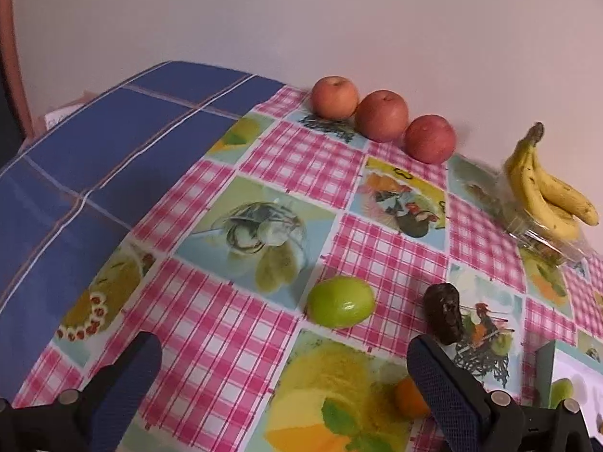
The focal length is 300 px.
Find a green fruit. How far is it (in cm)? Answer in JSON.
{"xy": [342, 300], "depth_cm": 19.9}
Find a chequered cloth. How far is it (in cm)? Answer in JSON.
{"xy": [296, 159], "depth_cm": 32.4}
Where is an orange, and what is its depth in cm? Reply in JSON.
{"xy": [409, 400], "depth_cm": 17.1}
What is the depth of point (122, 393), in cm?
7.2
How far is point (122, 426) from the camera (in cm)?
6.8
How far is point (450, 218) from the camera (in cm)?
31.0
